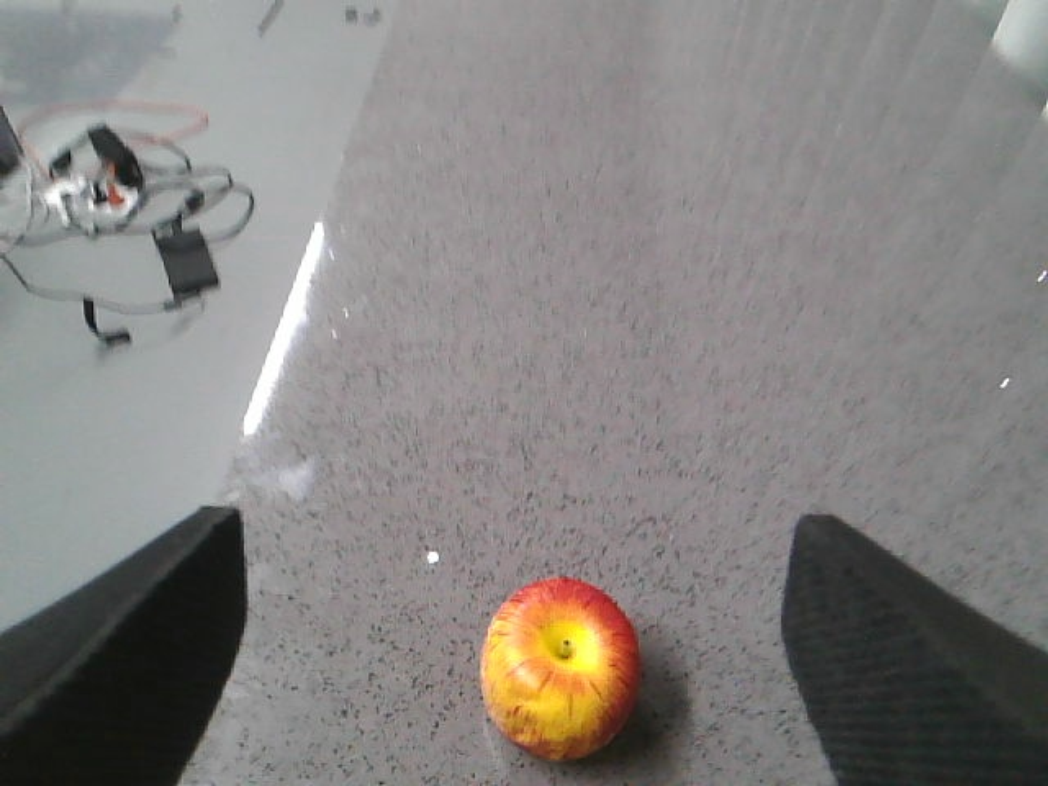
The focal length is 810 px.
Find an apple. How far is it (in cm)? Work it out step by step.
Pixel: (562, 650)
Endpoints: (482, 668), (639, 668)
Span in pixels = 639 - 482 = 157 px
Physical span ≈ 6.8 cm
Distance from the camera = focal length * physical span / span in pixels = 810 * 6.8 / 157 = 35.1 cm
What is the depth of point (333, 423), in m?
0.508
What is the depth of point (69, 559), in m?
1.400
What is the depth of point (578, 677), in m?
0.342
